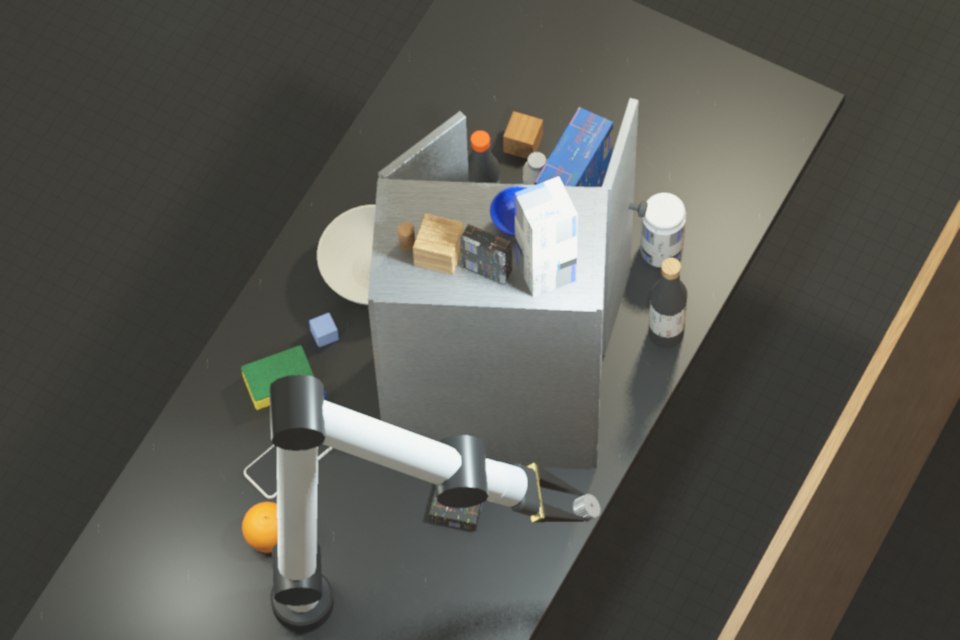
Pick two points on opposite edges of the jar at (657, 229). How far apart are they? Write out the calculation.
True span ~ 7.1 cm
Endpoints: (641, 228), (684, 231)
Apparent span = sqrt((684 - 641)**2 + (231 - 228)**2) = 43 px
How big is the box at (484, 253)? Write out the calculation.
True span ~ 8.3 cm
Endpoints: (460, 243), (511, 265)
Apparent span = sqrt((511 - 460)**2 + (265 - 243)**2) = 56 px
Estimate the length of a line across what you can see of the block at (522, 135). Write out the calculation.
True span ~ 7.1 cm
Endpoints: (517, 155), (528, 116)
Apparent span = sqrt((528 - 517)**2 + (155 - 116)**2) = 41 px
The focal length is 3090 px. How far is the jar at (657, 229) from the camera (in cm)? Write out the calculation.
Depth = focal length * true span / apparent span = 3090 * 7.1 / 43 = 510.2 cm
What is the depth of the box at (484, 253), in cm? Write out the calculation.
Depth = focal length * true span / apparent span = 3090 * 8.3 / 56 = 458.0 cm
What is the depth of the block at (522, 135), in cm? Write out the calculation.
Depth = focal length * true span / apparent span = 3090 * 7.1 / 41 = 535.1 cm
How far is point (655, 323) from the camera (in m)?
5.087
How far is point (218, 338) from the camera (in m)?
5.173
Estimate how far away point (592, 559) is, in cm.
580.5
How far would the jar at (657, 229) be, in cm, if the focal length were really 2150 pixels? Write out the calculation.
Depth = focal length * true span / apparent span = 2150 * 7.1 / 43 = 355.0 cm
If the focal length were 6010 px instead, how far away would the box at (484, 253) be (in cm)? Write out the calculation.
Depth = focal length * true span / apparent span = 6010 * 8.3 / 56 = 890.8 cm
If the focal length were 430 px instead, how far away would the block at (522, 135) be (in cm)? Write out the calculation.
Depth = focal length * true span / apparent span = 430 * 7.1 / 41 = 74.5 cm
